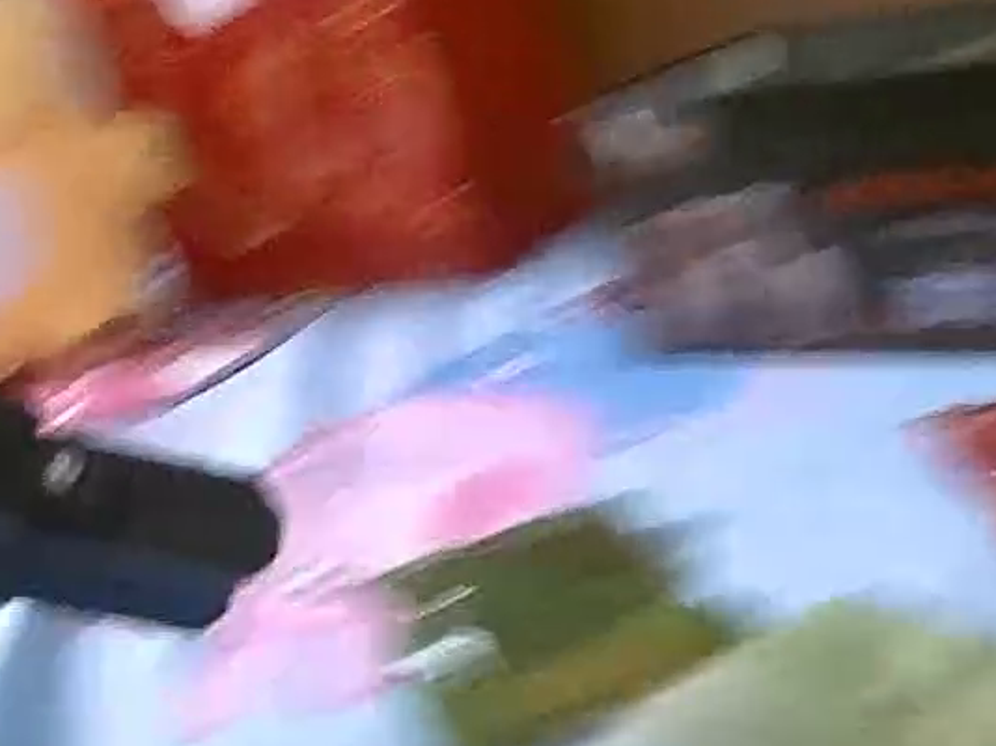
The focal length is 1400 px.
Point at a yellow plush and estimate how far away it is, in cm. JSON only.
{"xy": [6, 215], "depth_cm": 60.6}
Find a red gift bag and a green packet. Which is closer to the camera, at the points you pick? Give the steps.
Red gift bag: at (379, 131), depth ≈ 58.0 cm
Green packet: at (545, 627), depth ≈ 30.5 cm
Comparison: 30.5 < 58.0
Closer: green packet
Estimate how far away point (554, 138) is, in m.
0.63
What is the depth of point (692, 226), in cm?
40.8
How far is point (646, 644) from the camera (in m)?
0.29
